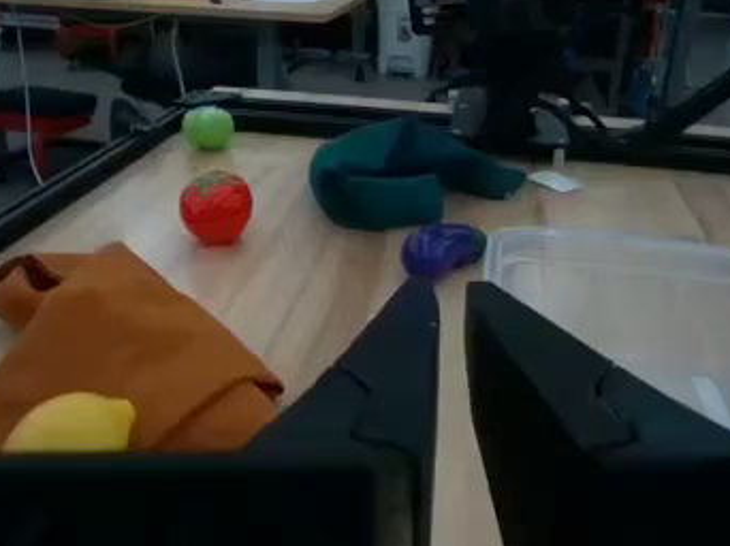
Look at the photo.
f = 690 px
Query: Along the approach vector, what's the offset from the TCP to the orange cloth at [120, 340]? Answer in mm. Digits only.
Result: 206
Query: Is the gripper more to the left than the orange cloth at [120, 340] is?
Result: No.
